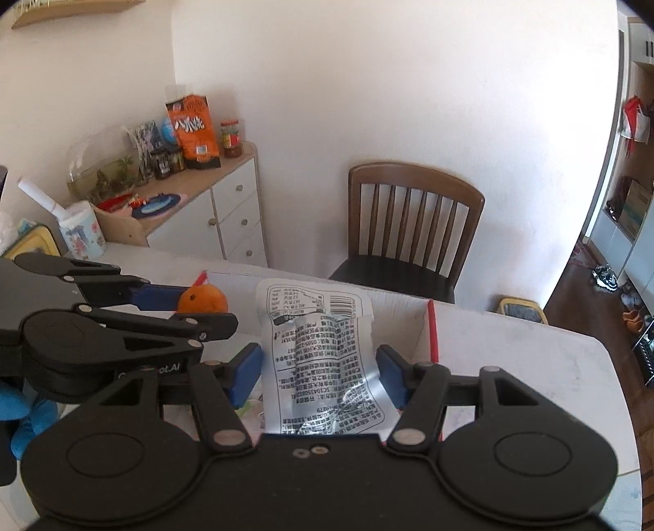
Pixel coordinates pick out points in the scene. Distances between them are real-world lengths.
### How distant is pixel (430, 68) from pixel (448, 426)? Tell me briefly.
Roughly 940 mm in a straight line.

### quick q: pixel (249, 175) under 500 mm from the cam? (Y/N)
N

### Tell me the depth offset from pixel (448, 426) to pixel (456, 250). Tell me briefly.
I'd say 682 mm.

### depth of pixel (370, 75)
Tell me briefly.
Close to 793 mm.

### Are the camera and pixel (334, 334) separated by more than 300 mm? (Y/N)
N

